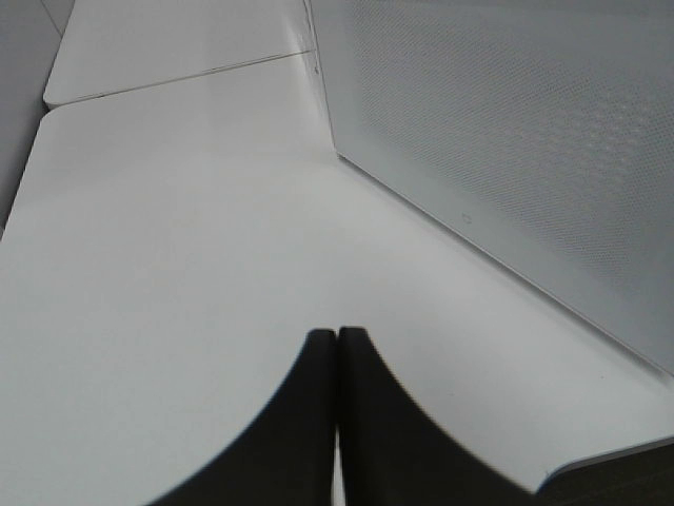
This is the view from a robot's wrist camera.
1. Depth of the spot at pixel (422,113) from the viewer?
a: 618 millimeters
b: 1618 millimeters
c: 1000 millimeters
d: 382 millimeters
d: 382 millimeters
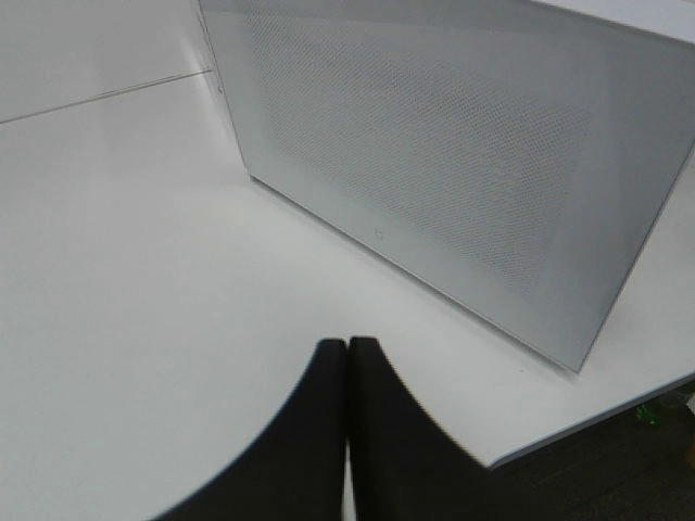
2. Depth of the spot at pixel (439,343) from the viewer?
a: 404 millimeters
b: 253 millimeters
a: 404 millimeters
